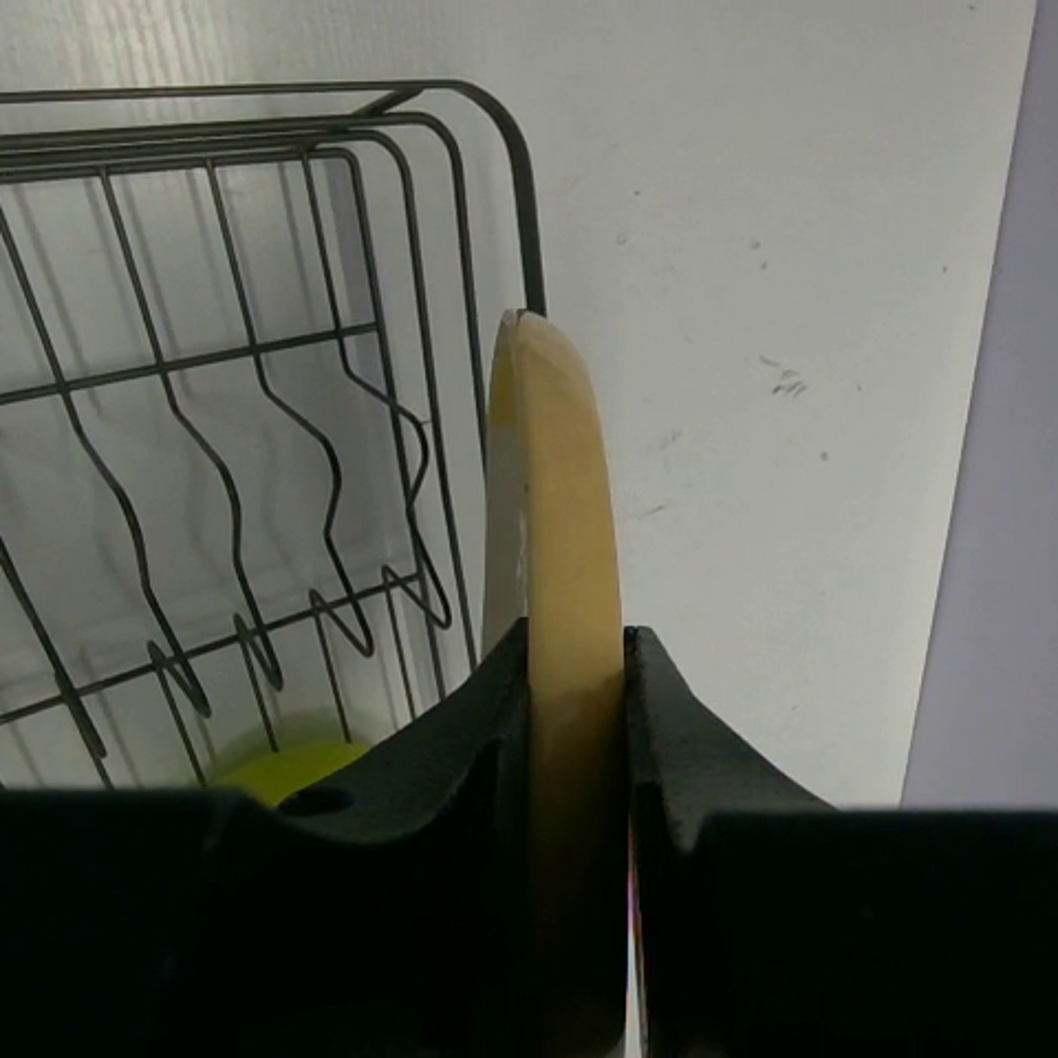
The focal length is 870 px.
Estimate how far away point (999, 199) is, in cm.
52.8
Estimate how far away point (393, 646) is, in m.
0.407
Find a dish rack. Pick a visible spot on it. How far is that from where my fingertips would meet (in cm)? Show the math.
Where the fingertips would meet: at (588, 637), depth ≈ 14.9 cm
Dish rack: at (201, 336), depth ≈ 31.0 cm
Ahead = object depth - fingertip depth = 31.0 - 14.9 = 16.1 cm
Right of the fingertips ≈ -14.6 cm
Down from the fingertips ≈ -8.9 cm
Straight-line distance = √(ahead² + right² + down²) = √(16.1² + (-14.6)² + (-8.9)²) = 23.5 cm
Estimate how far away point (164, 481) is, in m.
0.321
